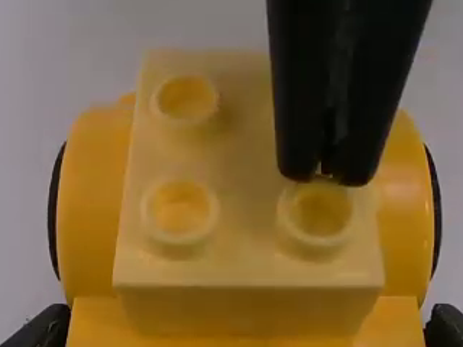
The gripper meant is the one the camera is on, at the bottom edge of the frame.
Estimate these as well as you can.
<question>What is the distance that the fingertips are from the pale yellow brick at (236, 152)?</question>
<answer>1.6 inches</answer>
